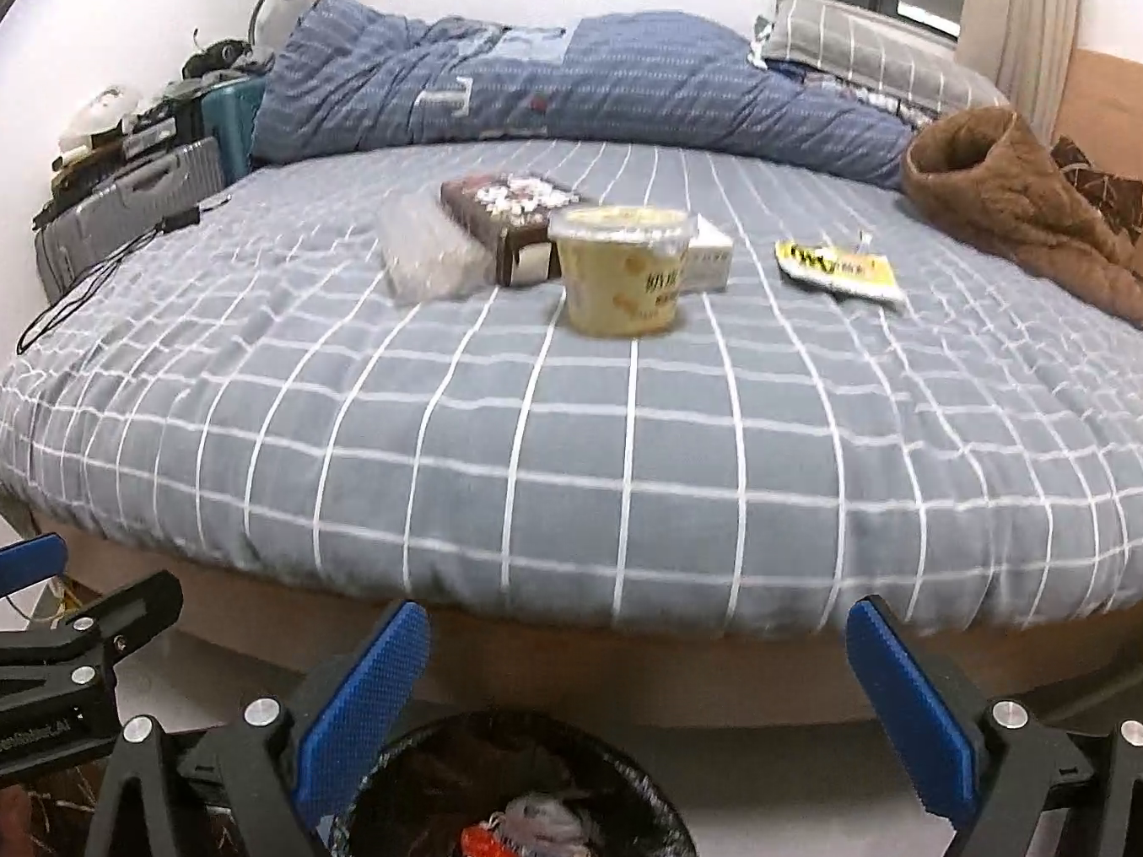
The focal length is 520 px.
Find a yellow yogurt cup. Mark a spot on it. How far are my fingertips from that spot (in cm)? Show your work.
Where the fingertips would meet: at (645, 603), depth ≈ 12.9 cm
Yellow yogurt cup: at (622, 259), depth ≈ 25.3 cm
Forward = object depth − fingertip depth = 25.3 − 12.9 = 12.4 cm
Right of the fingertips ≈ -1.1 cm
Down from the fingertips ≈ -14.0 cm
Total distance = √(forward² + right² + down²) = √(12.4² + (-1.1)² + (-14.0)²) = 18.7 cm
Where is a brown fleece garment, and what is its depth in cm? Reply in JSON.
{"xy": [978, 171], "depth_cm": 54.8}
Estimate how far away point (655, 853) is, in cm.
30.8
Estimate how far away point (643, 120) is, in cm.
82.7
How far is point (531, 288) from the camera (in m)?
0.34
